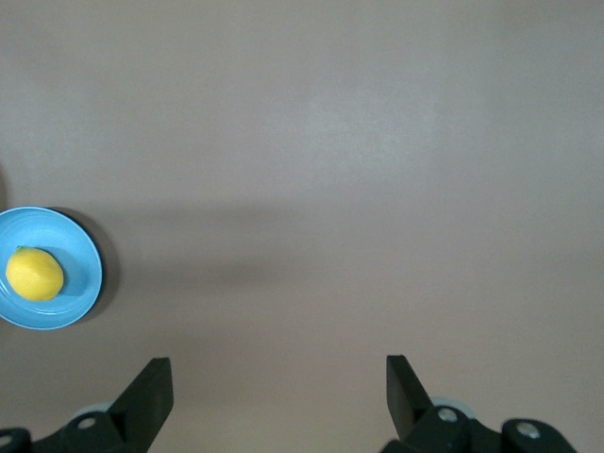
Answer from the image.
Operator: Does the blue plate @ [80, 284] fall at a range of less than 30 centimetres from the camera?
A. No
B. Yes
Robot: A. No
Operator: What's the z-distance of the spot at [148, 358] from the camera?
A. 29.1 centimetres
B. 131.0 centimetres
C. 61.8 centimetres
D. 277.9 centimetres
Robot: C. 61.8 centimetres
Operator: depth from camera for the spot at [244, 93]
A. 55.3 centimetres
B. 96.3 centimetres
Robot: A. 55.3 centimetres
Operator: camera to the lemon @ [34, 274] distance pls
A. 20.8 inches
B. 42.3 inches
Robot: A. 20.8 inches
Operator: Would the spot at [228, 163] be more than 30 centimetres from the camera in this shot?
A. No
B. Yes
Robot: B. Yes
